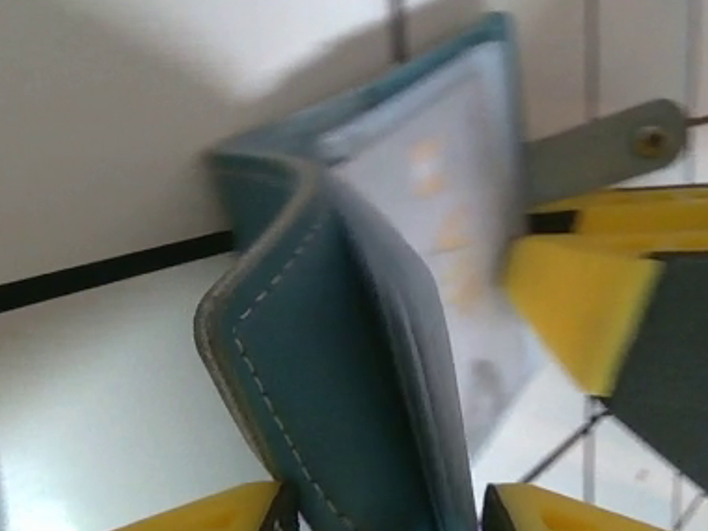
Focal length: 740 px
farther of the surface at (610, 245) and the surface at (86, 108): the surface at (610, 245)
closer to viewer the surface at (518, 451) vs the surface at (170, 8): the surface at (170, 8)
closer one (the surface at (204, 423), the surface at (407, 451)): the surface at (407, 451)
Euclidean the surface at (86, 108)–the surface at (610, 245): 11.1 centimetres
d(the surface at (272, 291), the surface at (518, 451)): 16.3 centimetres
